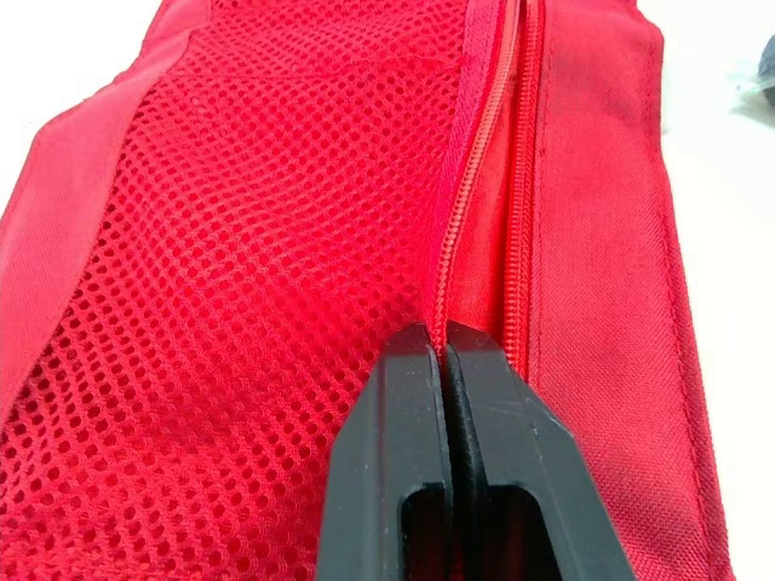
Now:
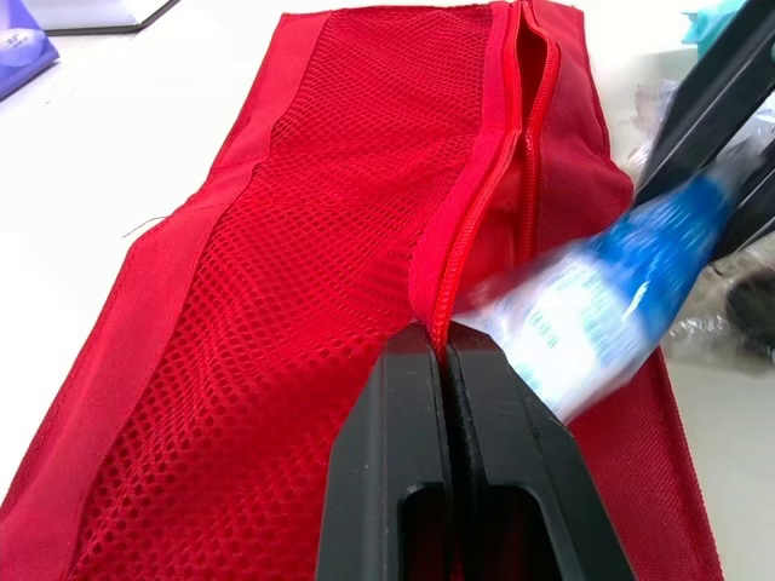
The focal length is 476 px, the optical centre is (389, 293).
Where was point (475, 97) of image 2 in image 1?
out of view
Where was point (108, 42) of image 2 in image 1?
out of view
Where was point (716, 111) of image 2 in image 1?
out of view
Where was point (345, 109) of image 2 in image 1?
out of view
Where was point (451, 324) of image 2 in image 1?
on the gripper
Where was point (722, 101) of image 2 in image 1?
out of view
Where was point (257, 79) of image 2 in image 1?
out of view
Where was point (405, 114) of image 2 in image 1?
out of view
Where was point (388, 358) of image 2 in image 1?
on the gripper
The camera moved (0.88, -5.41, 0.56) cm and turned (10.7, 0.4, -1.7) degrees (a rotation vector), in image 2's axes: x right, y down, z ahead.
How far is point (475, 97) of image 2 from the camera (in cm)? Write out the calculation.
Match in image 1: out of view, so can't triangulate
Depth by eye ≈ 17.9 cm
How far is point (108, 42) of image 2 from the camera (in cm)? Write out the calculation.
Match in image 1: out of view, so can't triangulate
Depth by eye ≈ 36.7 cm
